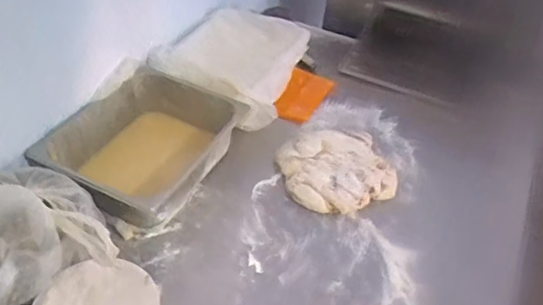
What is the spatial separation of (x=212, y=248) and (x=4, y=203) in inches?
13.02

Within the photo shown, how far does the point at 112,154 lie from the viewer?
3.346 feet

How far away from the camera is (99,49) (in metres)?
1.068

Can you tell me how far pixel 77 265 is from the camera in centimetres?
77.4

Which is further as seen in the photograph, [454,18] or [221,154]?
[454,18]

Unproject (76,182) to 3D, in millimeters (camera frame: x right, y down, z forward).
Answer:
(-308, 47, 828)

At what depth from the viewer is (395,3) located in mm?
1640

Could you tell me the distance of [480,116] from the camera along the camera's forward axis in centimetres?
142.1

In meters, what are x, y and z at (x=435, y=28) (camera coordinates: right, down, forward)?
(0.473, -0.360, 1.514)

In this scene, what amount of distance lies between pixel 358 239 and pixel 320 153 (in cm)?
18.9

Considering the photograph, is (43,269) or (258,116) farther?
(258,116)

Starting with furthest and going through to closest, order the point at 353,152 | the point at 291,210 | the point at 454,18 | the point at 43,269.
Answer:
the point at 454,18, the point at 353,152, the point at 291,210, the point at 43,269

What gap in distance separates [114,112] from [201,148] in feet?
0.620

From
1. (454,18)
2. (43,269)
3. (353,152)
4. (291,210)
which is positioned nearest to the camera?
(43,269)

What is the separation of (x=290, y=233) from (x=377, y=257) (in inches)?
6.28

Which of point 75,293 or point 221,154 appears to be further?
point 221,154

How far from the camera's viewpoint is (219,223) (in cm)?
92.6

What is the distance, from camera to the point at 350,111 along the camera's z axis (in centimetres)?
120.5

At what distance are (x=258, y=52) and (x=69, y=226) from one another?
699 mm

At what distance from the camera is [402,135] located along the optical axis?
119.3 cm

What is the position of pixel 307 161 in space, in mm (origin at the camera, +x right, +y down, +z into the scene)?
(69, 18, 1007)

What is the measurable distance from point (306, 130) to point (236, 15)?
1.208 feet

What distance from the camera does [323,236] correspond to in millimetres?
932
